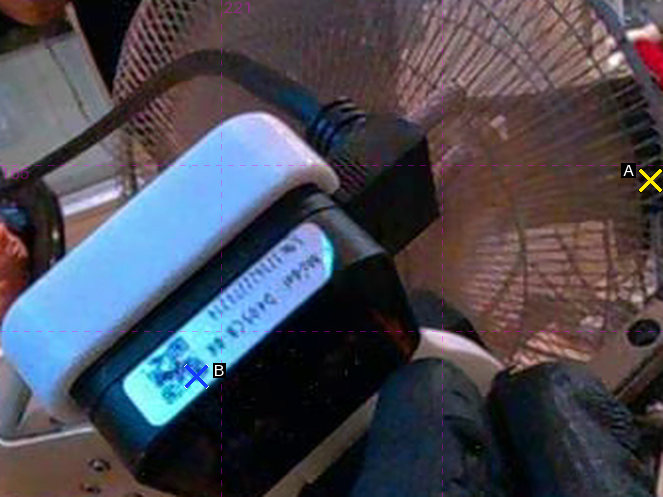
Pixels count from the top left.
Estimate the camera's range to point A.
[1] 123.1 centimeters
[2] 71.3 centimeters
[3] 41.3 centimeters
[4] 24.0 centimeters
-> 3
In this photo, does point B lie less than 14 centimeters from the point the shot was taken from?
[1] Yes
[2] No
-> 1
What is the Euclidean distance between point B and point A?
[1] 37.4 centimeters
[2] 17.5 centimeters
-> 1
